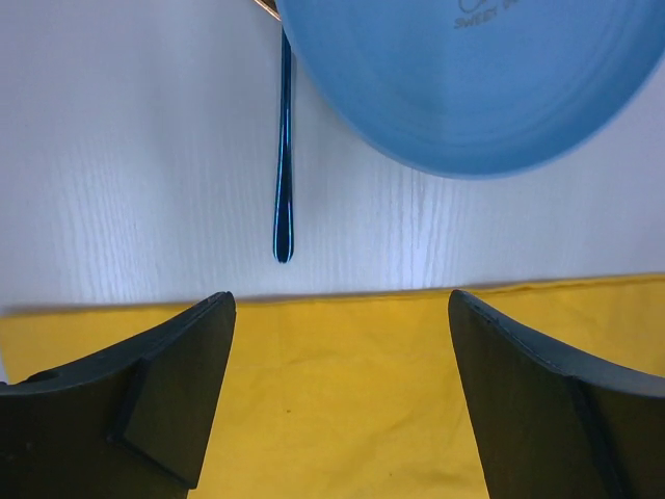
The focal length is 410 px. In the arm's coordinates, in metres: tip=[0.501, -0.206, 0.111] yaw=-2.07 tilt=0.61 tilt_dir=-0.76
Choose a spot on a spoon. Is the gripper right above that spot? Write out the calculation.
Spoon: at (283, 228)
Going straight down, the gripper lands at: (315, 242)
Error right in the image ~ -0.018 m
Error up in the image ~ 0.008 m
Image right, in the arm's axes = (cos(yaw), sin(yaw)) = (cos(-2.07), sin(-2.07)) = (-0.479, -0.878)
Image up, in the arm's axes = (-sin(yaw), cos(yaw)) = (0.878, -0.479)
Move = error right * image right + error up * image up = -0.018 * (-0.479, -0.878) + 0.008 * (0.878, -0.479) = (0.016, 0.012) m
Target = tip + move = (0.501, -0.206) + (0.016, 0.012) = (0.517, -0.194) m
Length of the move = sqrt(0.016**2 + 0.012**2) = 0.02000 m
Lined up (within 0.02 m)? 0.02000 >= 0.02, so no
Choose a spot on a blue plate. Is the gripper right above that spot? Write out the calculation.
Blue plate: at (458, 87)
Going straight down, the gripper lands at: (315, 242)
Error right in the image ~ 0.074 m
Error up in the image ~ 0.081 m
Image right, in the arm's axes = (cos(yaw), sin(yaw)) = (cos(-2.07), sin(-2.07)) = (-0.479, -0.878)
Image up, in the arm's axes = (-sin(yaw), cos(yaw)) = (0.878, -0.479)
Move = error right * image right + error up * image up = 0.074 * (-0.479, -0.878) + 0.081 * (0.878, -0.479) = (0.036, -0.104) m
Target = tip + move = (0.501, -0.206) + (0.036, -0.104) = (0.537, -0.310) m
Length of the move = sqrt(0.036**2 + (-0.104)**2) = 0.110 m
Lined up (within 0.02 m)? 0.110 >= 0.02, so no
